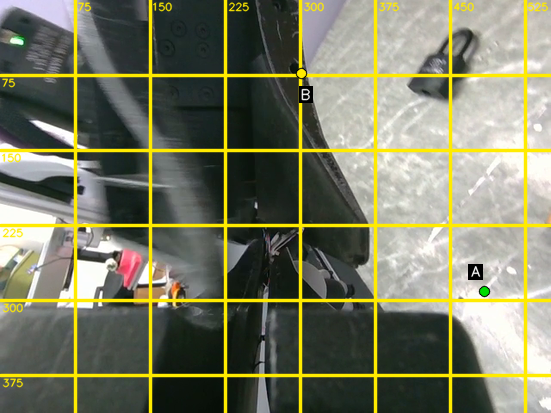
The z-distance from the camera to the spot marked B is 14 centimetres.
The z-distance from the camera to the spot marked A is 33 centimetres.
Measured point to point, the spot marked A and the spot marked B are 30 centimetres apart.
